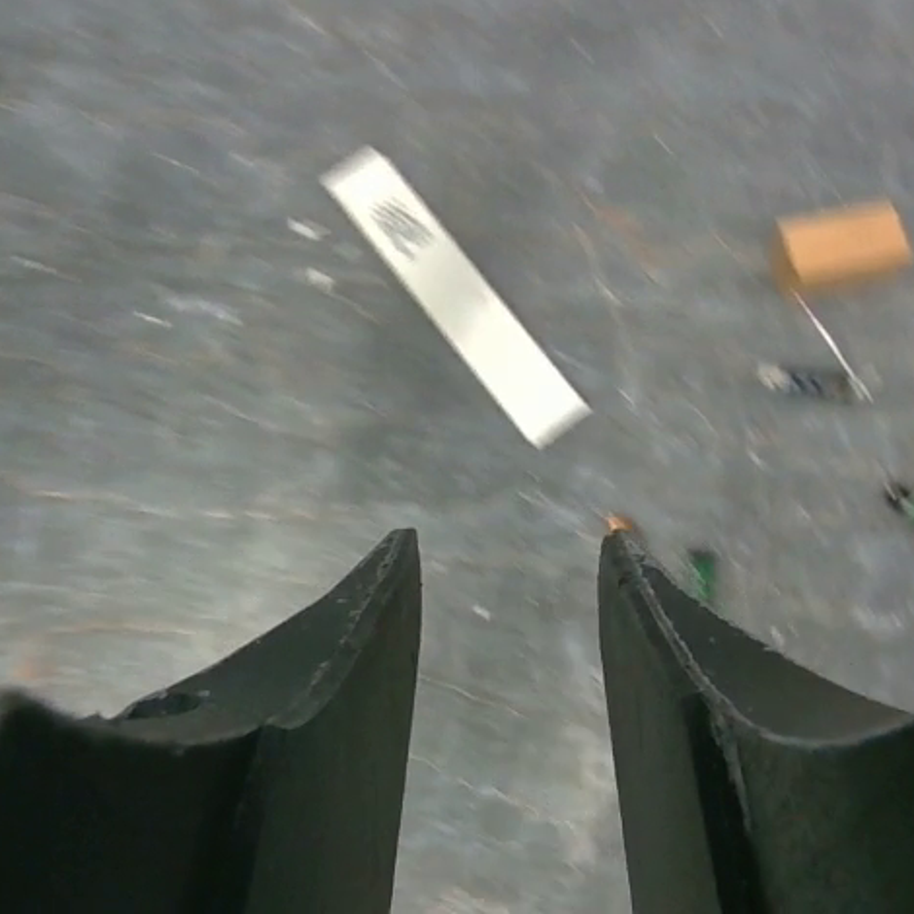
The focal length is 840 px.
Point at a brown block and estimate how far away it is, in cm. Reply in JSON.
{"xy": [841, 244], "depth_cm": 34.6}
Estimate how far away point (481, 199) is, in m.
0.376
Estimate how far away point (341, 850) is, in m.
0.079
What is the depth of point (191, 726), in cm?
6.5
